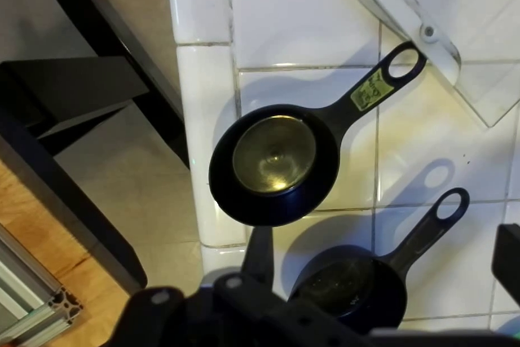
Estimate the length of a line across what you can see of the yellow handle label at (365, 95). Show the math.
Physical span: about 2.4 cm
Opposite edges: (354, 104), (383, 81)
Span in the image = sqrt((383 - 354)^2 + (104 - 81)^2) = 37 px
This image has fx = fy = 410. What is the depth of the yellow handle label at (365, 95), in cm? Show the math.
Depth = focal length * physical span / span in the image = 410 * 2.4 / 37 = 26.6 cm
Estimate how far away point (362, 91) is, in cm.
26.6
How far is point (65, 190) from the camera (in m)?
0.48
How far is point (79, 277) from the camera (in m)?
0.47
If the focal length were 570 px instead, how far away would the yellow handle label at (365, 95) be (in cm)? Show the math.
Depth = focal length * physical span / span in the image = 570 * 2.4 / 37 = 37.0 cm
